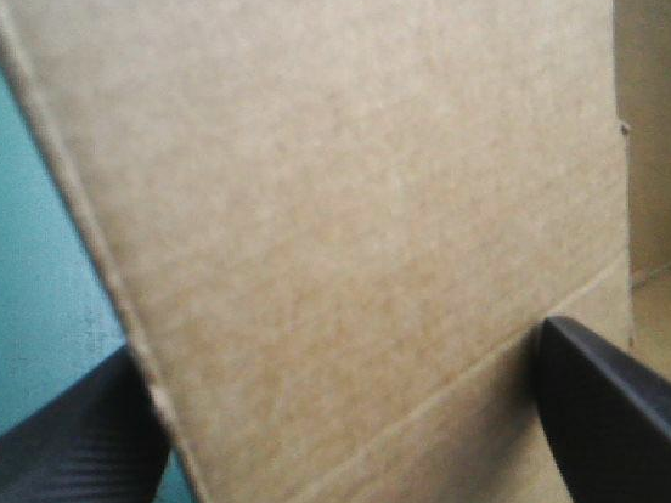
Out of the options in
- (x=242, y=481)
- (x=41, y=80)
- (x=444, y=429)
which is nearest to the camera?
(x=41, y=80)

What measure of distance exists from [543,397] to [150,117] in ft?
0.292

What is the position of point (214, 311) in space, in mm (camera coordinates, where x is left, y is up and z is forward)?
(16, -8, 82)

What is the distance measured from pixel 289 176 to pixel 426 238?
0.094 feet

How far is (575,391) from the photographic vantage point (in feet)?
0.338

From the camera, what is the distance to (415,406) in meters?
0.108

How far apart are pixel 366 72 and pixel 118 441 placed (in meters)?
0.068

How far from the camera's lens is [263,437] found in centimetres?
9.1

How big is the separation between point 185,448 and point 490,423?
0.064 m

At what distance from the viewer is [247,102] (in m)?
0.078

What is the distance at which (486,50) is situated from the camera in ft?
0.325

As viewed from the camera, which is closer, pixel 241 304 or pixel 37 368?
pixel 241 304

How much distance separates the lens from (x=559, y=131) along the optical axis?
11.4 centimetres

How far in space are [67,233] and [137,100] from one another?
394 mm

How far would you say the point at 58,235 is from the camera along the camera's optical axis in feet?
1.396

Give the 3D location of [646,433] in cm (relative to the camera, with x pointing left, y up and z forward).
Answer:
(-4.1, -2.4, 8.2)

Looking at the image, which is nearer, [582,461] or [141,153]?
[141,153]

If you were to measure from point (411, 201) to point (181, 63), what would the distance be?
0.042 meters

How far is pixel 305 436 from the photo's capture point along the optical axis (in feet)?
0.313

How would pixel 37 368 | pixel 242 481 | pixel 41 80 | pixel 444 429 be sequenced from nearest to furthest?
pixel 41 80 < pixel 242 481 < pixel 444 429 < pixel 37 368

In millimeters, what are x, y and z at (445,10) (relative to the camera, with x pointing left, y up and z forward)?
(-17, 38, 92)

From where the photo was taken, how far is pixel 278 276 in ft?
0.283
